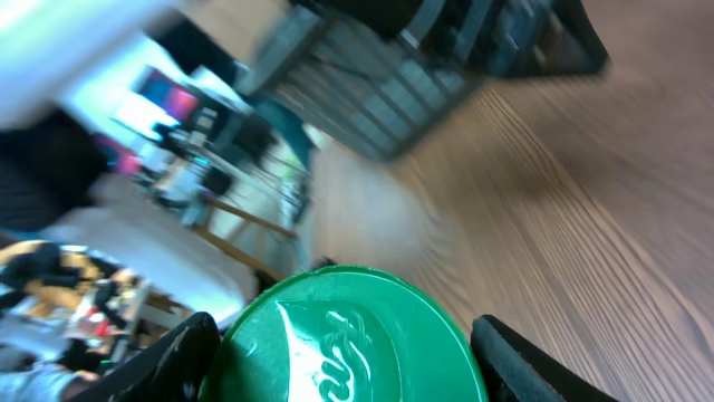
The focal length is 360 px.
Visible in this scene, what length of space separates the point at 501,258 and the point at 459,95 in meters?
0.30

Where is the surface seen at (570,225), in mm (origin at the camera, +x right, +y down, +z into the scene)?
(222, 26, 368)

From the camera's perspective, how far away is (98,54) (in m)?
0.25

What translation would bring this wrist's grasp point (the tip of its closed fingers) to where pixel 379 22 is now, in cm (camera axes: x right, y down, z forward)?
(1.8, -15.6, 15.2)

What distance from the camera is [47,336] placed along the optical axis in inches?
47.00

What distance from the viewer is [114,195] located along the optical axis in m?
0.32

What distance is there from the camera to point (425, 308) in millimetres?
89

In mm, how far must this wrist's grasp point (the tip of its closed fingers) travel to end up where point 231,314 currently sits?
359

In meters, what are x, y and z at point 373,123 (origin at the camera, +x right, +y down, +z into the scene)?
(0.031, -0.121, 0.578)

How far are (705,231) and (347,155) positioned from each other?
0.60 metres

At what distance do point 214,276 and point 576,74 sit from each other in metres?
0.38

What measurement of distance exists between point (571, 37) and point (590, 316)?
23.1cm

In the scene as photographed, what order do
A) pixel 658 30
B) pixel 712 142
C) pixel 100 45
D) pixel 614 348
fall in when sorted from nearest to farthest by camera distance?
pixel 100 45 < pixel 614 348 < pixel 712 142 < pixel 658 30

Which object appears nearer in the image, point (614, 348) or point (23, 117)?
point (23, 117)

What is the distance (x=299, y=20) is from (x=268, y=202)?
276.9 centimetres

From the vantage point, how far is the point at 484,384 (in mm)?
84

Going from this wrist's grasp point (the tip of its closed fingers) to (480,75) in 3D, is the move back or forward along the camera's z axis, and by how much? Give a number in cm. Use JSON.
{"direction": "forward", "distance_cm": 14.9}

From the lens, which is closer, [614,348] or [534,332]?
[614,348]

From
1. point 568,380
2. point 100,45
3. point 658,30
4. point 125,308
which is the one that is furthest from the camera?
point 125,308

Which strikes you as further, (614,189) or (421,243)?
(421,243)

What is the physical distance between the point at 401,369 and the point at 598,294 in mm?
314

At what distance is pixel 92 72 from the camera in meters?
0.26

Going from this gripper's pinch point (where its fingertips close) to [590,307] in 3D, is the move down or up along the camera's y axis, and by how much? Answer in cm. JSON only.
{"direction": "down", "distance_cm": 6.0}

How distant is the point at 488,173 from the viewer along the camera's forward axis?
1.591 feet

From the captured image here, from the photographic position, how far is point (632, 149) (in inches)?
14.35

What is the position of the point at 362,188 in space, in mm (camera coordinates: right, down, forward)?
(16, -21, 685)

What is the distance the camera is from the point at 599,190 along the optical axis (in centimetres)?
36.6
